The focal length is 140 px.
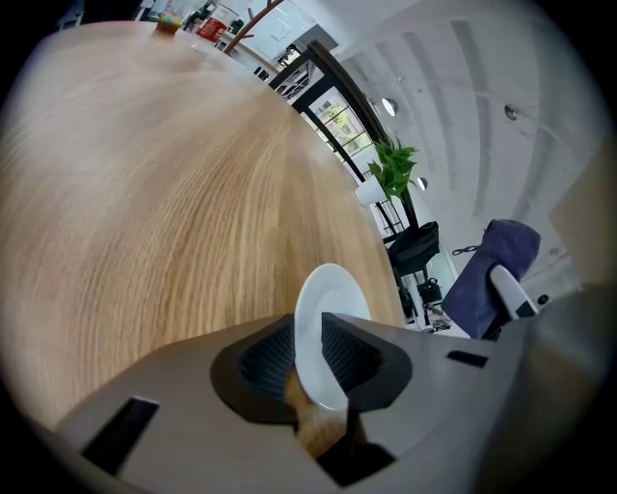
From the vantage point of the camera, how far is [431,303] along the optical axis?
2471 mm

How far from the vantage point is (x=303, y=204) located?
18.6 centimetres

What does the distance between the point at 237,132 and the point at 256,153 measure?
0.036 meters

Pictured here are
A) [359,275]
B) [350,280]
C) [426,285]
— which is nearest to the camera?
[350,280]

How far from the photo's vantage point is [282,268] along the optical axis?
0.389 ft

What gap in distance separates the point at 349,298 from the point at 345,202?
26.6 centimetres

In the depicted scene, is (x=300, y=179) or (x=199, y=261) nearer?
(x=199, y=261)

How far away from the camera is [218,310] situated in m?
0.069

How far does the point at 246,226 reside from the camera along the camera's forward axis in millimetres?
106

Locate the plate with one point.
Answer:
(309, 326)

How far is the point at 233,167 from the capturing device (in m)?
0.116

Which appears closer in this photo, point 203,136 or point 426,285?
point 203,136

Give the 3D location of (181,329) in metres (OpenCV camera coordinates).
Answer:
(-0.061, 0.041, 0.051)

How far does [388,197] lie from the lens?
488 mm

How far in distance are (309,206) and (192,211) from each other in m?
0.146

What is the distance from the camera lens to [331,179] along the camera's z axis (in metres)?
0.336

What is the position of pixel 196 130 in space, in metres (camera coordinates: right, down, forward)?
(-0.102, -0.104, 0.093)

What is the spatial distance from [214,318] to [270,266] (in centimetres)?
5.4
